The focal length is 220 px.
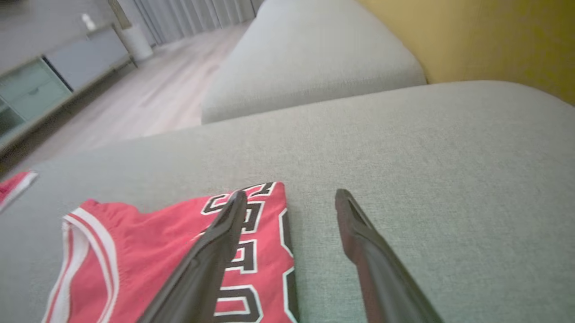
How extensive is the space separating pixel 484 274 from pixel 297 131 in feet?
0.798

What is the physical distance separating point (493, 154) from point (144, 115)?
1.814 metres

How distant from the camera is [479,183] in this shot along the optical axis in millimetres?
199

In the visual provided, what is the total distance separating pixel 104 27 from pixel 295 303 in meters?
3.228

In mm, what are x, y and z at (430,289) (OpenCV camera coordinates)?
(100, 77, 152)

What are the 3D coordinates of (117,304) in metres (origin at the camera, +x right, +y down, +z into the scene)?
(-0.131, 0.096, 0.164)

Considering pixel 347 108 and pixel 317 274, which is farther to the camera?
pixel 347 108

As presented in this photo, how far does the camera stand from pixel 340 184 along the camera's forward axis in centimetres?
22.7

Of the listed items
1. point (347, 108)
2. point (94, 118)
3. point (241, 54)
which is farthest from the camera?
point (94, 118)

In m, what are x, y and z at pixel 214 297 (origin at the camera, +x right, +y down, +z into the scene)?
(-0.023, 0.038, 0.070)

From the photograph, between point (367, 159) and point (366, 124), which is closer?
point (367, 159)

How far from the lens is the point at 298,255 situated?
0.609ft

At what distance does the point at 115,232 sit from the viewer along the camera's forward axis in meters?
0.200

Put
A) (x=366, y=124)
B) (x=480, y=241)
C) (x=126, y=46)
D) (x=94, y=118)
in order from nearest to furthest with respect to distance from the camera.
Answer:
(x=480, y=241) → (x=366, y=124) → (x=94, y=118) → (x=126, y=46)

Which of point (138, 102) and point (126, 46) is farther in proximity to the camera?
point (126, 46)

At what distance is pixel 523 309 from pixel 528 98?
0.304 metres

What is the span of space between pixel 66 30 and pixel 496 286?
3463mm

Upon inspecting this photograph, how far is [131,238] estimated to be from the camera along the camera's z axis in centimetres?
19.2

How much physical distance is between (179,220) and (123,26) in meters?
3.650

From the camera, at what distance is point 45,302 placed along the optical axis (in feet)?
0.684

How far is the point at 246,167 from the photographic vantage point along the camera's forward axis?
274 millimetres

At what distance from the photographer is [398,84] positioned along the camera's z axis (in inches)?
19.05

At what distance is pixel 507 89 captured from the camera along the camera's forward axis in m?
0.311
